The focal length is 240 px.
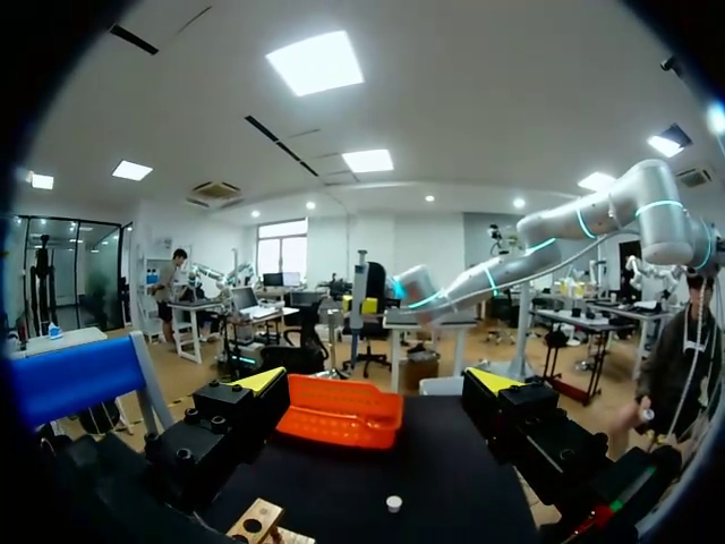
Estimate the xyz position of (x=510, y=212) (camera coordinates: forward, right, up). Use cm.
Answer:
(472.7, 312.3, 163.7)

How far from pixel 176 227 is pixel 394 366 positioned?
474.0 cm

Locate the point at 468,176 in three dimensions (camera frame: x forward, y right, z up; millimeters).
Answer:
(3367, 1503, 1719)

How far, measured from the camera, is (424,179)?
3.626 metres

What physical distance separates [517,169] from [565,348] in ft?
9.530

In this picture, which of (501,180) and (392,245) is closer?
(501,180)

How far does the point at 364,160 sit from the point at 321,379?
118.11 inches

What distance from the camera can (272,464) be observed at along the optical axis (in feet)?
1.054

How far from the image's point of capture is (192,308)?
225.6 cm

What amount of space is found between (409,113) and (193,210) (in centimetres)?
465.1

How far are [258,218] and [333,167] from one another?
299.4 centimetres

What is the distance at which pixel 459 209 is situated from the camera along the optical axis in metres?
4.867

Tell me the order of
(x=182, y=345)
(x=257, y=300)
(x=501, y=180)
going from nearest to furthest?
(x=257, y=300), (x=182, y=345), (x=501, y=180)

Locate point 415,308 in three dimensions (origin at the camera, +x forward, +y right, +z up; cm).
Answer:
(66.3, 11.4, -7.0)

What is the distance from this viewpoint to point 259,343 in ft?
8.146

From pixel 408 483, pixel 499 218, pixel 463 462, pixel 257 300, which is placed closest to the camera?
pixel 408 483

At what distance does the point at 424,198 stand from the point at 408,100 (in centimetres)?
273.3

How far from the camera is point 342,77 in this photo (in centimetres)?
130.8

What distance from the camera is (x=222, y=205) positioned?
4.014 meters

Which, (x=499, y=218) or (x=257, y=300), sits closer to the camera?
(x=257, y=300)

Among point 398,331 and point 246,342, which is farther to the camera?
point 246,342

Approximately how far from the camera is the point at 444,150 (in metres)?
2.613

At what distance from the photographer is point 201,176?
2.616 m
